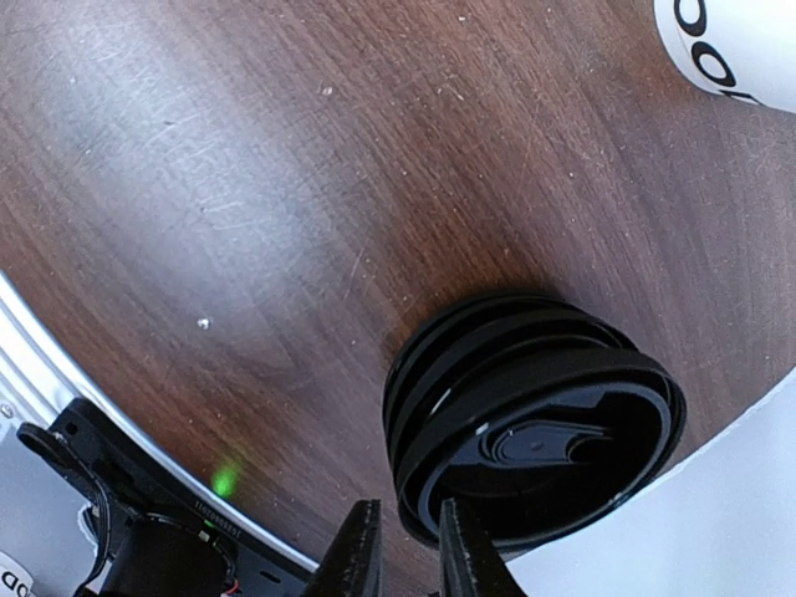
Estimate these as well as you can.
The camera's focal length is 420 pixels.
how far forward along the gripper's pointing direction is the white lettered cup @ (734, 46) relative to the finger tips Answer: about 0.043 meters
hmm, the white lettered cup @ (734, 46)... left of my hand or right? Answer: right
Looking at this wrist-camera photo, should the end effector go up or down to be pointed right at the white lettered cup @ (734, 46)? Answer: up
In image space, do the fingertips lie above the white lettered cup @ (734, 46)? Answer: no
